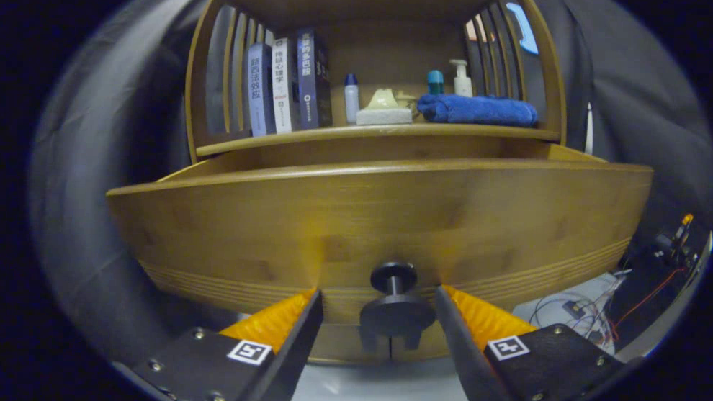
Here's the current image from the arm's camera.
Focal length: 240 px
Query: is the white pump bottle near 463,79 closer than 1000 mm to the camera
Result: Yes
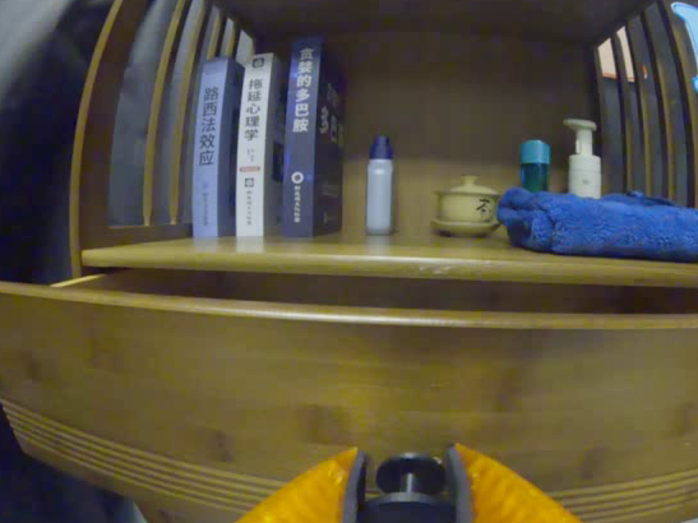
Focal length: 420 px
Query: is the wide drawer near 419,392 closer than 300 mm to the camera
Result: Yes
